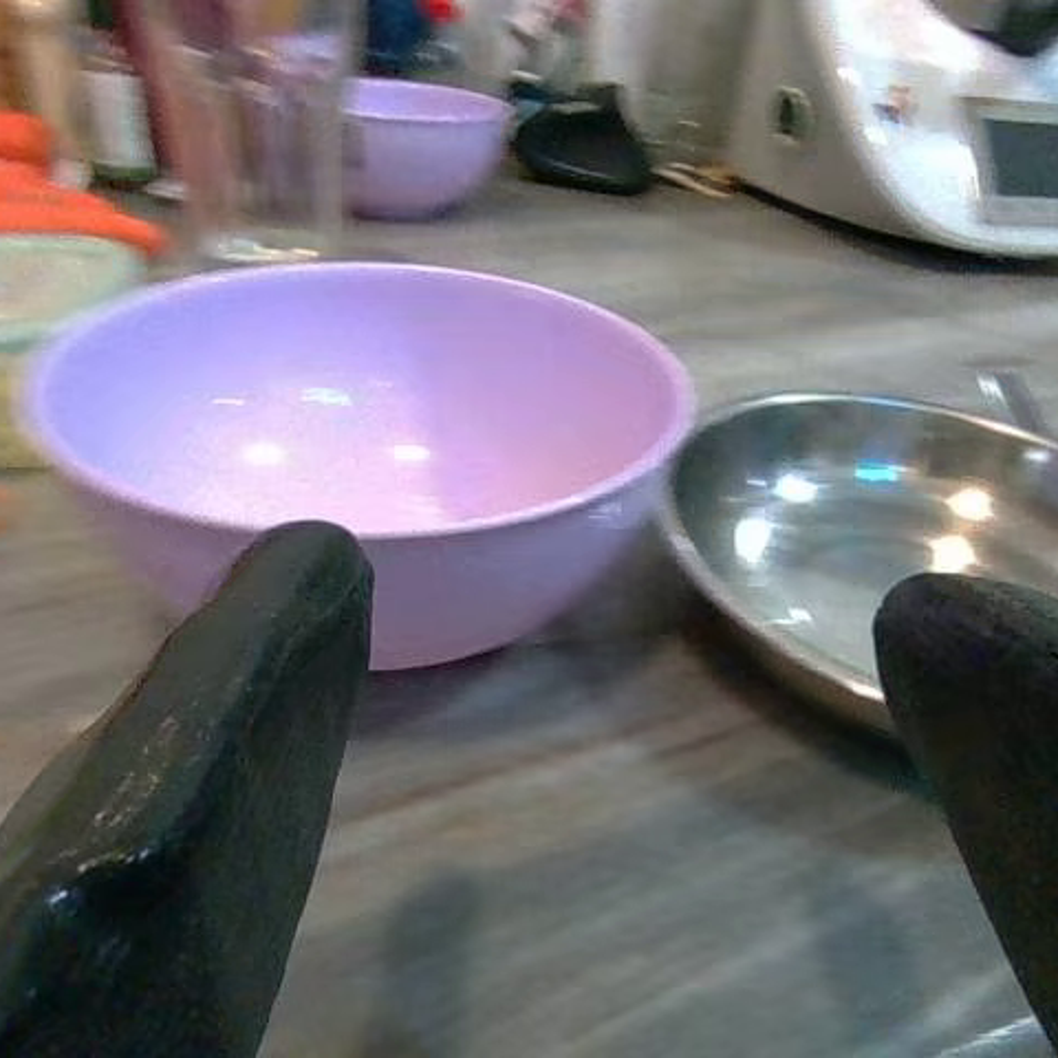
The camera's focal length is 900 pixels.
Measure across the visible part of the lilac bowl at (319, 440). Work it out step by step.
Actual span ≈ 12.8 cm
Edge pixels: (30, 363), (639, 526)
Apparent span = √((639 − 30)² + (526 − 363)²) = 630 px
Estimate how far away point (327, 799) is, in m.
0.090
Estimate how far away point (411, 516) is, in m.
0.237
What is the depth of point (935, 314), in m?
0.478
